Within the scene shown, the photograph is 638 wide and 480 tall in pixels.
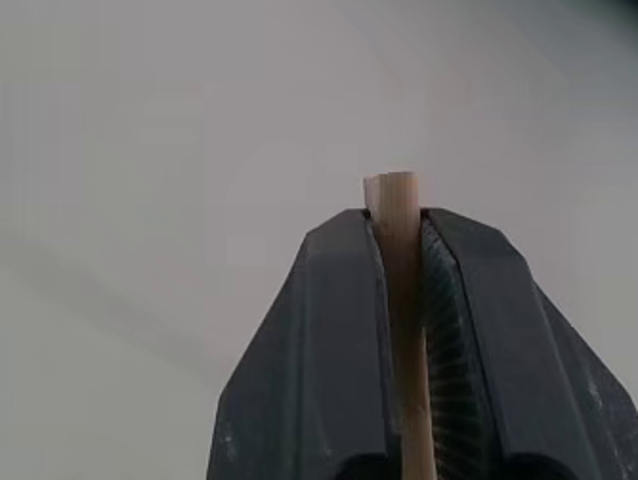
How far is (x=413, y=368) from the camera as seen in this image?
9.1 cm

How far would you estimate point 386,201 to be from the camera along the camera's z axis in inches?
3.69

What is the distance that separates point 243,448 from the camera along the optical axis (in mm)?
63

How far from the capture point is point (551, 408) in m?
0.063

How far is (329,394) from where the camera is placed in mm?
63

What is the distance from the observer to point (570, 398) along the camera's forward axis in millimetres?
64

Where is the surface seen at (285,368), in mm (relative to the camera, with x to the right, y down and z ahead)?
(-3, 11, 67)

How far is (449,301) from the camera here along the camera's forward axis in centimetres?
7.6

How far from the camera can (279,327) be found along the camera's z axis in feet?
0.235

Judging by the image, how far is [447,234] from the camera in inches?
3.31
